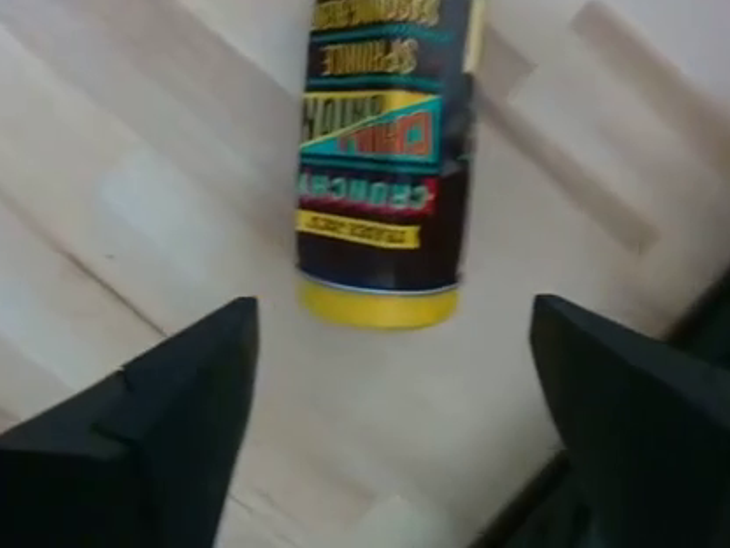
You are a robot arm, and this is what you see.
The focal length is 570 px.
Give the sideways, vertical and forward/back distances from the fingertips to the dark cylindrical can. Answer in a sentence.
That's 0.1 inches left, 1.3 inches up and 2.2 inches forward.
